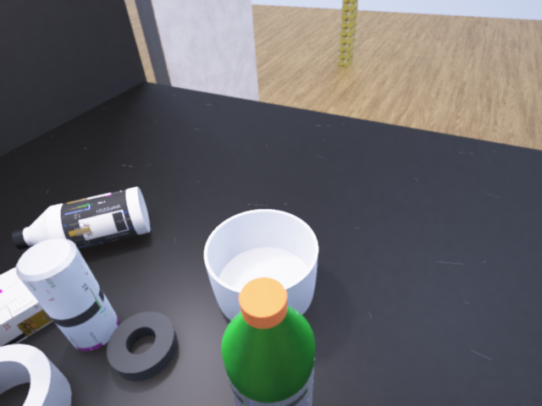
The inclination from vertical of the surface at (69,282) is 0°.
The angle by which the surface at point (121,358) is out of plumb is 90°.
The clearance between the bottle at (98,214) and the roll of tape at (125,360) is 5.4 inches.
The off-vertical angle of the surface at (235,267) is 90°.
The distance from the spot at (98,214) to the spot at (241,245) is 7.9 inches.
